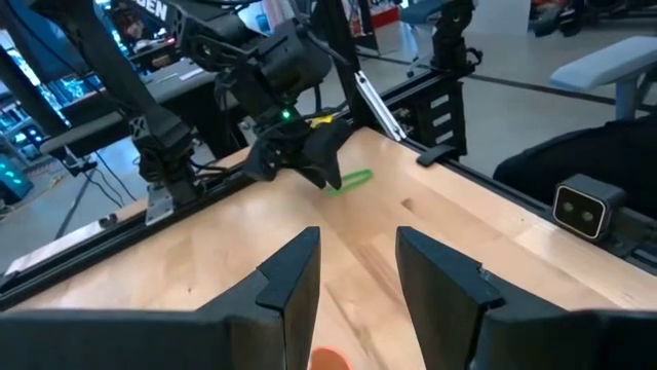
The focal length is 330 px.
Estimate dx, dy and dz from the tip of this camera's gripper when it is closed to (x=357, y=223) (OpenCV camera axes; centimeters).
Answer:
(2.5, 2.7, 32.7)

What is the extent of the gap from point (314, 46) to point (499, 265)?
31.3 cm

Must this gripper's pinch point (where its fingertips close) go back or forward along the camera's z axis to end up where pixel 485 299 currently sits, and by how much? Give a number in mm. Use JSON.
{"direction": "back", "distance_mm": 48}

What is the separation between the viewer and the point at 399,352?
11.24 inches

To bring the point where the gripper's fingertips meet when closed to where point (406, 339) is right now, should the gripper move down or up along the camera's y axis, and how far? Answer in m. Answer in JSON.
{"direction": "down", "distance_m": 0.115}

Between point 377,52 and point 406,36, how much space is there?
481 mm

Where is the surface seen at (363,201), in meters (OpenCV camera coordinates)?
(0.046, 0.019, 0.469)

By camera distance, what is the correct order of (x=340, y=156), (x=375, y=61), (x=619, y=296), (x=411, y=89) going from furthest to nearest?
1. (x=375, y=61)
2. (x=411, y=89)
3. (x=340, y=156)
4. (x=619, y=296)

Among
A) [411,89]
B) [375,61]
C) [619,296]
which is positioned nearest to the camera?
[619,296]

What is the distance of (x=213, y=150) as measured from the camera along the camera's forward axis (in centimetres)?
93.8

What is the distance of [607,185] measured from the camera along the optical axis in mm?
294

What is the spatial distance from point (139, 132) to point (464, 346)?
1.854ft

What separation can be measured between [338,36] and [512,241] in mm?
429

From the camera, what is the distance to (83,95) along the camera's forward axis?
0.811 meters

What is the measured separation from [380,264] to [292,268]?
1.016 ft

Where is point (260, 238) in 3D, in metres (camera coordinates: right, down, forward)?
(-0.101, 0.072, 0.475)

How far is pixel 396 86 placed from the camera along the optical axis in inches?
28.03

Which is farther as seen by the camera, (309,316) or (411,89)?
(411,89)

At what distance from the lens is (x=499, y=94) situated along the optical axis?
7.408 ft

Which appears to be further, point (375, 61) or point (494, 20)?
point (375, 61)

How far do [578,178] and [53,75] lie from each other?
3.086 feet

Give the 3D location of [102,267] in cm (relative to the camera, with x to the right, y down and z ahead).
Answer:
(-37.7, 13.1, 54.2)

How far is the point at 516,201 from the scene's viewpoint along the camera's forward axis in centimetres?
38.1

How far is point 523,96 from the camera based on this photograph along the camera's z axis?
6.982 ft

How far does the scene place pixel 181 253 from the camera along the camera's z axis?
50.8cm

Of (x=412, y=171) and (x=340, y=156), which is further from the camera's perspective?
(x=340, y=156)

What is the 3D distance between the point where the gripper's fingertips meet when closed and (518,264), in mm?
273
